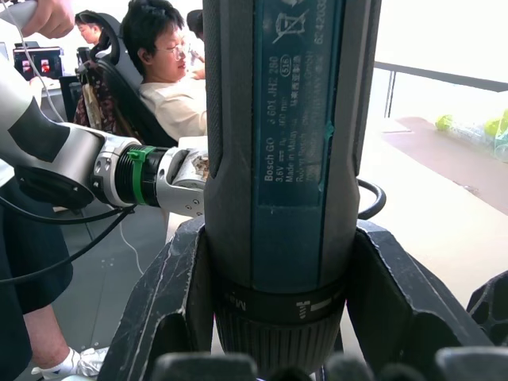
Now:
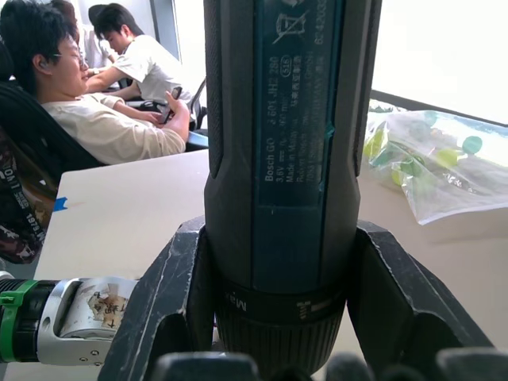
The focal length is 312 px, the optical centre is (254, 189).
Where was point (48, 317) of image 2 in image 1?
hidden
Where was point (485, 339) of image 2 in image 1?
on the gripper
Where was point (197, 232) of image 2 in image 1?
on the gripper
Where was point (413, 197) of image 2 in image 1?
out of view
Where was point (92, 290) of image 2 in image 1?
hidden
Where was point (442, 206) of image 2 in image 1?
out of view
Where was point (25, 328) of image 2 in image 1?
hidden
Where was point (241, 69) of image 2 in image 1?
on the gripper
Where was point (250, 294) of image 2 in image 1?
on the gripper
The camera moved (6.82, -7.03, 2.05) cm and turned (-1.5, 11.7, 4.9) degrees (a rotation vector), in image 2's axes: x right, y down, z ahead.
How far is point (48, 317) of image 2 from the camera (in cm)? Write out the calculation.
In image 1: hidden, so can't triangulate
Estimated depth ≈ 19.9 cm
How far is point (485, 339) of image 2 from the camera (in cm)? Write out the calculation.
In image 1: it moves with the camera, so can't triangulate
Estimated depth ≈ 5.4 cm
